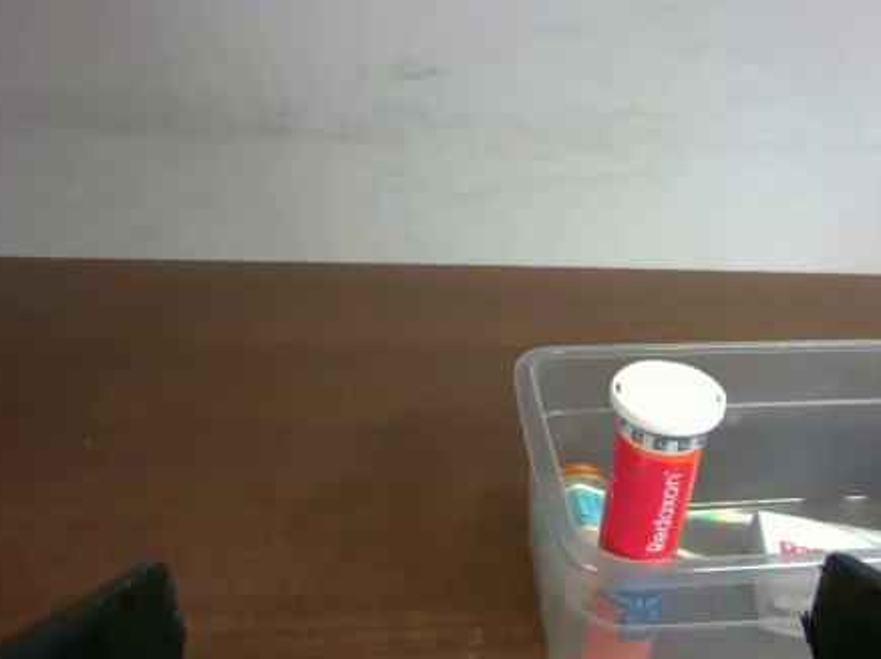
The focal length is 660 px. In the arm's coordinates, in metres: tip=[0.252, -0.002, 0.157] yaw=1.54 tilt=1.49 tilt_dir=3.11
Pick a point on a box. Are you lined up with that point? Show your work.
Box: pixel (877, 432)
Going straight down, the gripper lands: below the picture
Offset right in the picture ≈ 0.201 m
Offset up in the picture ≈ 0.208 m
Picture right, in the arm's axes = (cos(yaw), sin(yaw)) = (cos(1.54), sin(1.54)) = (0.031, 1.000)
Picture up, in the arm's axes = (-sin(yaw), cos(yaw)) = (-1.000, 0.031)
Move = offset right * picture right + offset up * picture up = 0.201 * (0.031, 1.000) + 0.208 * (-1.000, 0.031) = (-0.202, 0.207) m
Target = tip + move = (0.252, -0.002) + (-0.202, 0.207) = (0.050, 0.205) m
Length of the move = sqrt((-0.202)^2 + 0.207^2) = 0.289 m
Lined up (within 0.02 m)? 0.289 >= 0.02, so no
